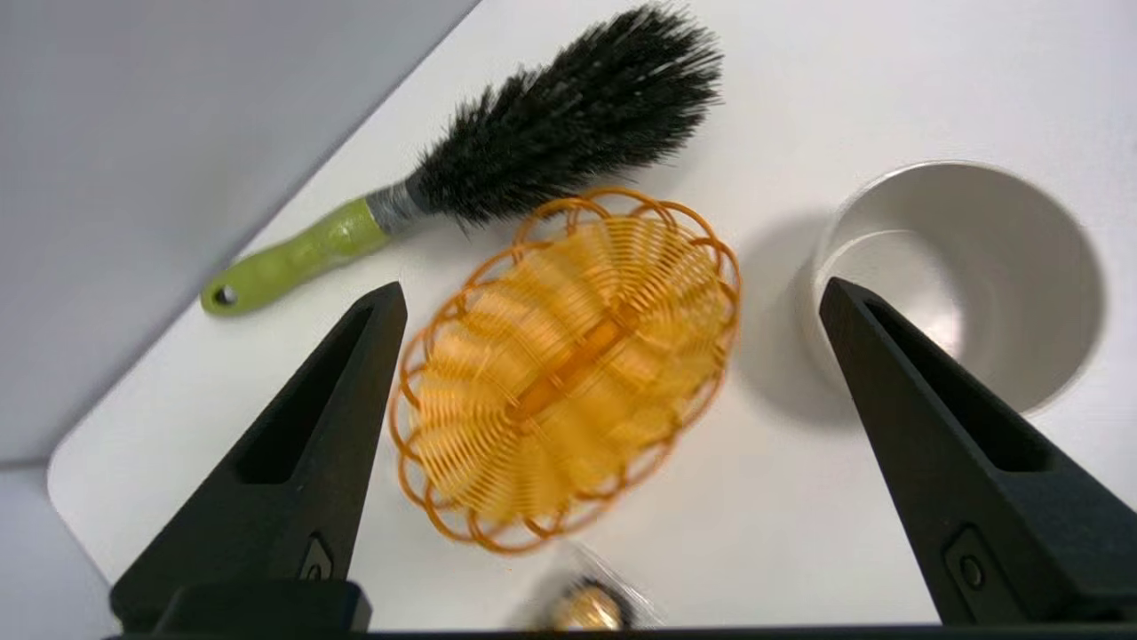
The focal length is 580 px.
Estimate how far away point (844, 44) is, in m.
0.321
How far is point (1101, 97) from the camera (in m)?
0.296
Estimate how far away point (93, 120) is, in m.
0.244
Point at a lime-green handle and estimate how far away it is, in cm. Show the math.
Position in the image: (345, 236)
Endpoints: (202, 306), (374, 219)
Span in pixels = sqrt((374 - 202)^2 + (306 - 219)^2) = 193 px
True span ≈ 11.4 cm
Depth = focal length * true span / span in pixels = 580 * 11.4 / 193 = 34.3 cm
